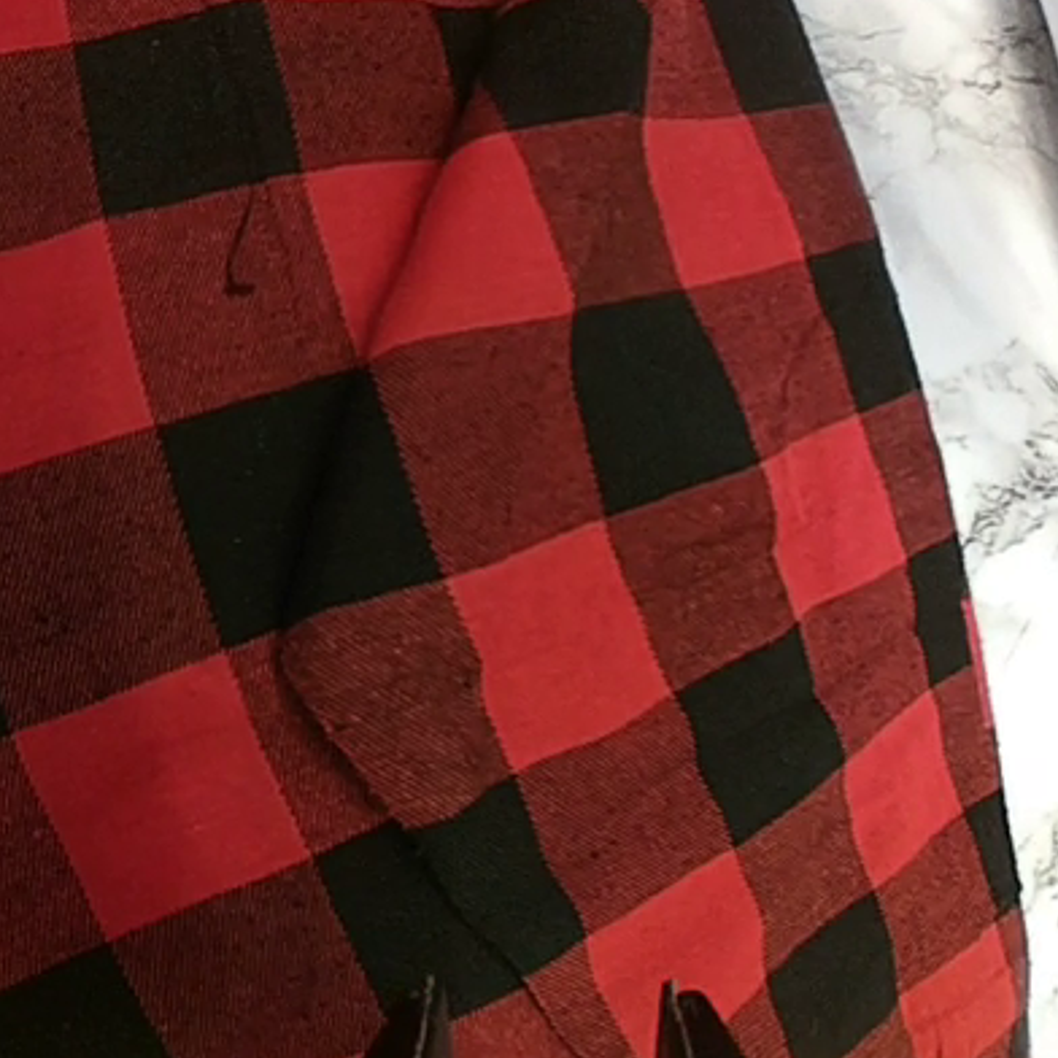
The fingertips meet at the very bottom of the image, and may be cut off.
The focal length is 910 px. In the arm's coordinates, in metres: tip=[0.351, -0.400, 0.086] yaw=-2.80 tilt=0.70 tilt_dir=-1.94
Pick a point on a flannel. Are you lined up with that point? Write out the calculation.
Flannel: pixel (309, 527)
Going straight down, the gripper lands at: (368, 886)
Offset right in the picture ≈ -0.011 m
Offset up in the picture ≈ 0.063 m
Picture right, in the arm's axes = (cos(yaw), sin(yaw)) = (cos(-2.80), sin(-2.80)) = (-0.942, -0.335)
Picture up, in the arm's axes = (-sin(yaw), cos(yaw)) = (0.335, -0.942)
Move = offset right × picture right + offset up × picture up = -0.011 × (-0.942, -0.335) + 0.063 × (0.335, -0.942) = (0.031, -0.056) m
New position = tip + move = (0.351, -0.400) + (0.031, -0.056) = (0.382, -0.456) m
Distance to move = √(0.031² + (-0.056)²) = 0.064 m
Lined up (within 0.02 m)? 0.064 ≥ 0.02, so no
